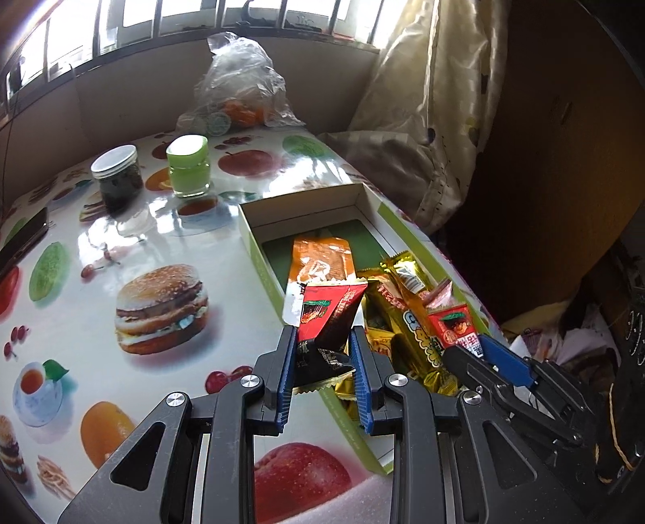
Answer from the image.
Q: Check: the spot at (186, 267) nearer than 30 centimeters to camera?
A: yes
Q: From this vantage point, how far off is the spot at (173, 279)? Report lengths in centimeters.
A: Somewhere near 19.8 centimeters.
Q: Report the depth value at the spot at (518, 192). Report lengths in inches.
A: The spot at (518, 192) sits about 22.8 inches away.
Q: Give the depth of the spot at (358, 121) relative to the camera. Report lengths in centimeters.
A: 59.6 centimeters from the camera.
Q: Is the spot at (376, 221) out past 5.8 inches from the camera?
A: yes
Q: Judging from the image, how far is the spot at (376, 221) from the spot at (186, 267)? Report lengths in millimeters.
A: ~207 millimeters
